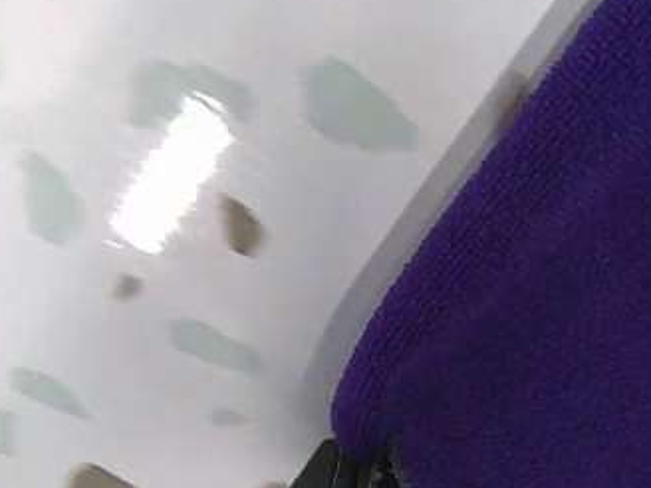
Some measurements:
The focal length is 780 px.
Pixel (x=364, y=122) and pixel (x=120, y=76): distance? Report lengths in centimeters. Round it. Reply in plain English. The actual distance between pixel (x=364, y=122) and pixel (x=120, y=76) is close to 4 centimetres.
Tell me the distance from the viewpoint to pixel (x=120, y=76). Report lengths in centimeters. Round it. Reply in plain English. Relative to the camera, pixel (x=120, y=76) sits at a depth of 12 centimetres.
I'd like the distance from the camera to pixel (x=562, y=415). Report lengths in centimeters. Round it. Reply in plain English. In this image, the depth of pixel (x=562, y=415) is roughly 14 centimetres.
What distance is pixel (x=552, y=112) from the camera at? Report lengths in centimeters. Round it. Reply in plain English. Pixel (x=552, y=112) lies at roughly 12 centimetres from the camera.
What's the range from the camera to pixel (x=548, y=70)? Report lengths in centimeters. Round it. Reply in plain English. Looking through the camera, pixel (x=548, y=70) is about 12 centimetres away.
